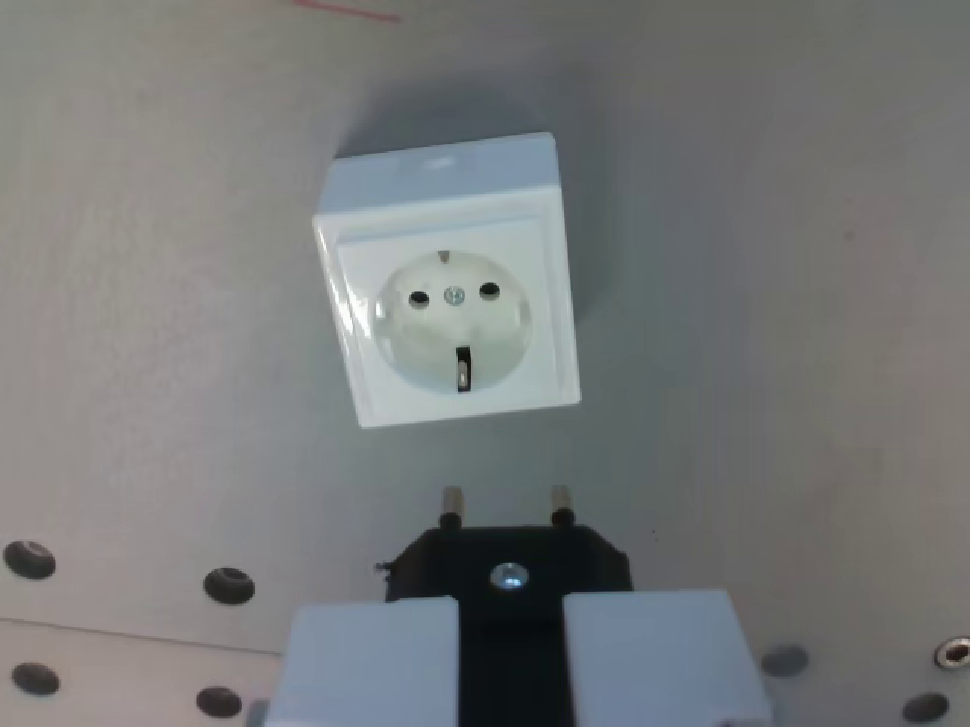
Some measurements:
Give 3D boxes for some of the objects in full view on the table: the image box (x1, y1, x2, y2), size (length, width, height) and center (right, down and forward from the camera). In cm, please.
- white power socket: [314, 133, 580, 427]; [6.0, 5.9, 5.1]; [-0.8, -2.4, 25.1] cm

